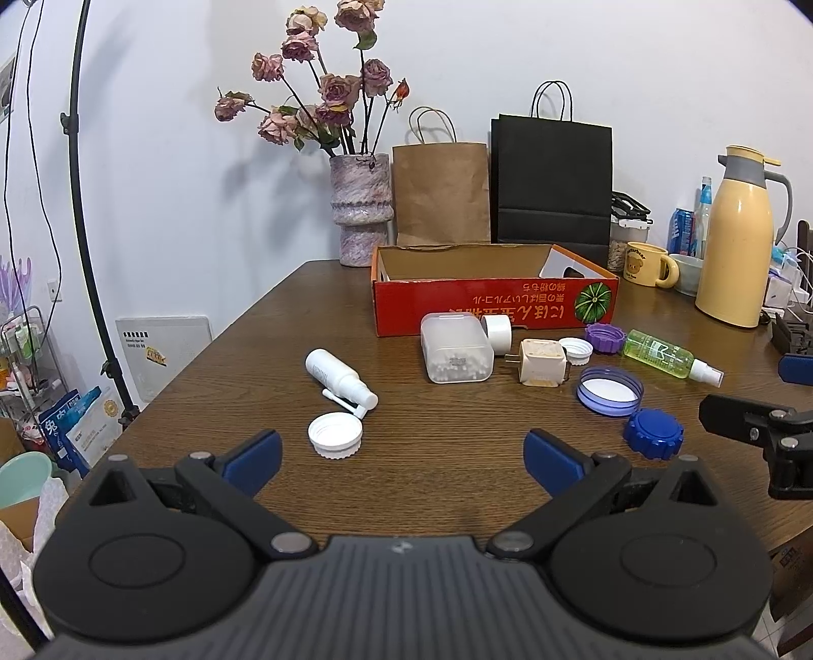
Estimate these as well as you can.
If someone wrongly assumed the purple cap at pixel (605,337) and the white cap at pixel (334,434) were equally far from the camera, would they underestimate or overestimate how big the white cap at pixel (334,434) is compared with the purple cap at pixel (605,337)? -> overestimate
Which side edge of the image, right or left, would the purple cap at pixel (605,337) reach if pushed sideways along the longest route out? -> left
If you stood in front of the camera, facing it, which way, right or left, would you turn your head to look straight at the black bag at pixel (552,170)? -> left
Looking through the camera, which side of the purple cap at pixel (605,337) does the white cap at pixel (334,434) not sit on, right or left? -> right
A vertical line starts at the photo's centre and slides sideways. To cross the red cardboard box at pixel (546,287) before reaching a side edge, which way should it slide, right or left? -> right
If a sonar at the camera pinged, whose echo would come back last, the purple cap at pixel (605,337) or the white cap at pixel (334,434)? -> the purple cap
